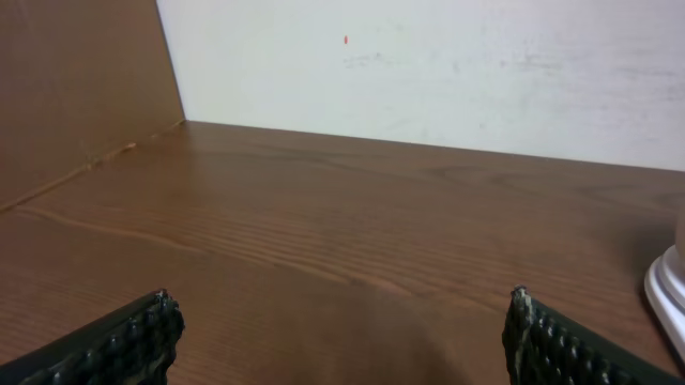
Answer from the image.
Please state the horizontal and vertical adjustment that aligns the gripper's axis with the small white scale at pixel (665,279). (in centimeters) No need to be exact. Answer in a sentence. The gripper should go 27 centimeters to the right and 12 centimeters down.
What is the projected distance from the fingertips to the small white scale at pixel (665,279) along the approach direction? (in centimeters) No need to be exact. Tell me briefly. About 16 centimeters along the axis.
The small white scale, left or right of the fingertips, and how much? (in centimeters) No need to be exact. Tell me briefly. 27 centimeters to the right.
